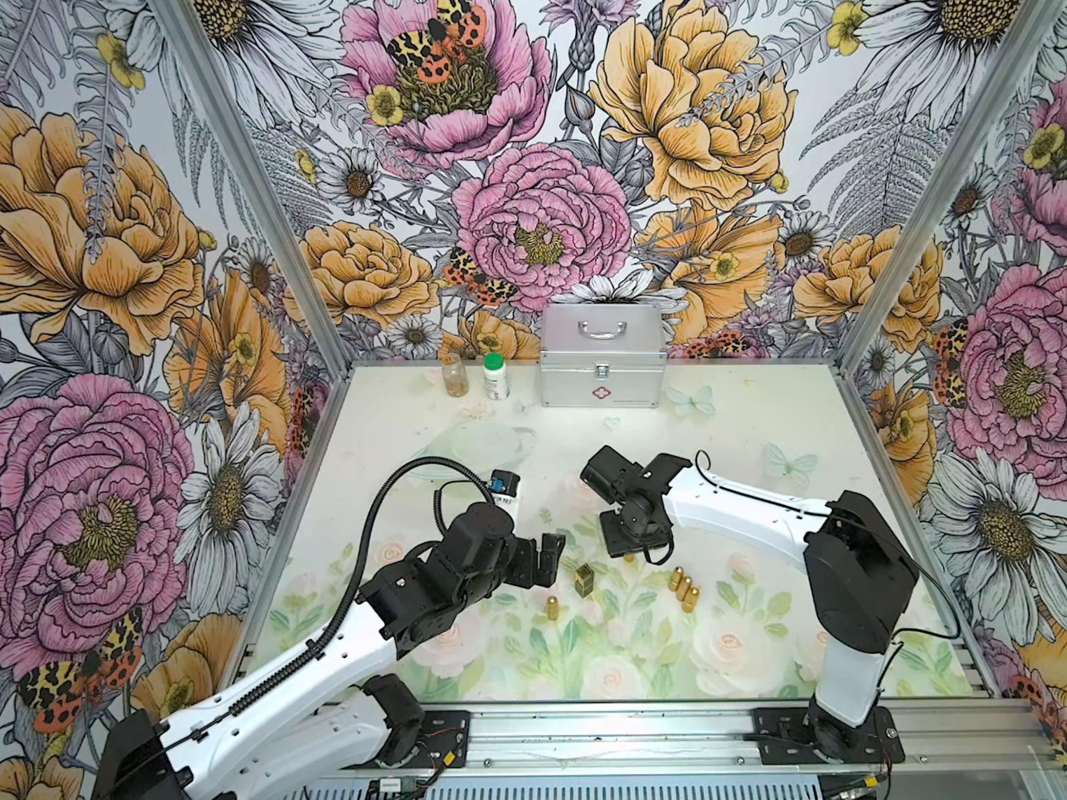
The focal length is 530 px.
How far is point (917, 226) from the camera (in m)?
0.984
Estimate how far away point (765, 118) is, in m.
0.873
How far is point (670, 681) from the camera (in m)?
0.809
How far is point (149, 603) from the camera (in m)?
0.711
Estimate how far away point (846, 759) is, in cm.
67.0
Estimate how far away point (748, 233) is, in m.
1.021
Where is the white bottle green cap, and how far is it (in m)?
(495, 372), 1.119 m
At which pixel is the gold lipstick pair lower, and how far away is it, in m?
(688, 596), 0.847 m
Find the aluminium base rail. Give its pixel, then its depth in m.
(623, 758), 0.748 m
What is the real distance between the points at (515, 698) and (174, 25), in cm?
107.2
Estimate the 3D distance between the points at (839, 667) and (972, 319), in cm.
65.2
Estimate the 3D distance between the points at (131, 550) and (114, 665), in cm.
13.6
